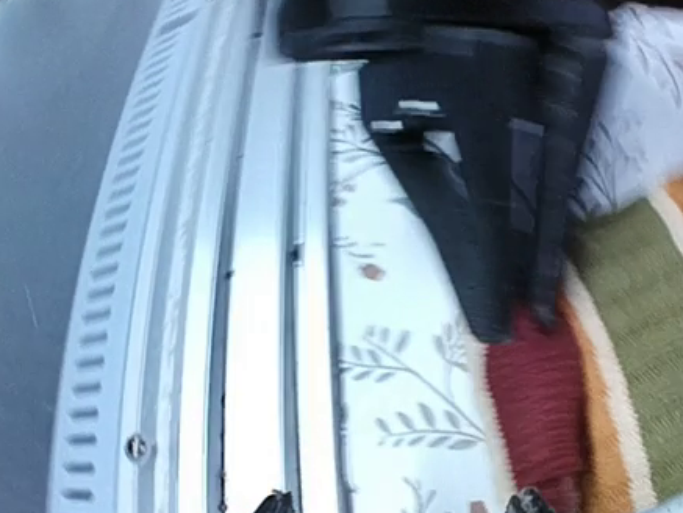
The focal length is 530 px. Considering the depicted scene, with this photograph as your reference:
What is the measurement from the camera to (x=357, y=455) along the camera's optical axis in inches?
6.08

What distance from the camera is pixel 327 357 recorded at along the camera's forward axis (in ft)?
0.571

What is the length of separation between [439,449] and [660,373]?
2.61 inches

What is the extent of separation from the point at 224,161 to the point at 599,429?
7.39 inches

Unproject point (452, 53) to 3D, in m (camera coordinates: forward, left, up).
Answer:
(0.103, -0.022, 0.042)

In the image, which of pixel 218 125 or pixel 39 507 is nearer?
pixel 39 507

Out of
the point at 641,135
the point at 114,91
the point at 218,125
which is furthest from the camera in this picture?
the point at 114,91

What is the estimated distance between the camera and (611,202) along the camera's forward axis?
6.42 inches

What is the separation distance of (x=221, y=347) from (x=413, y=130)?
104 millimetres

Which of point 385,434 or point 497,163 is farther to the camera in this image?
point 385,434

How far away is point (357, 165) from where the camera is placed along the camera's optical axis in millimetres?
209

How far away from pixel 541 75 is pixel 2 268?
29.0 centimetres

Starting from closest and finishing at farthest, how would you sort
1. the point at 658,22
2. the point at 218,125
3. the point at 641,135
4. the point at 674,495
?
the point at 674,495 < the point at 641,135 < the point at 658,22 < the point at 218,125

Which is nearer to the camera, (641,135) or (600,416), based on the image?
(600,416)

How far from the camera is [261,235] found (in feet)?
0.685

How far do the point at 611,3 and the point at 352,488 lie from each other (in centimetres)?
15.5

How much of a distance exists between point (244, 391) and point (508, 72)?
0.132 m

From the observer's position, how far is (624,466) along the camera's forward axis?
11.4 cm

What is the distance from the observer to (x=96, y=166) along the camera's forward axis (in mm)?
273

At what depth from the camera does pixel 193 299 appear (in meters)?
0.204

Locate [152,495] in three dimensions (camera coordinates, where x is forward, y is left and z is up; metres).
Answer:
(0.169, 0.068, -0.084)

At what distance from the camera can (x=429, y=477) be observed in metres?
0.144

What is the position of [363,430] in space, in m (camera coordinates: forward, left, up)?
(0.158, -0.006, -0.053)
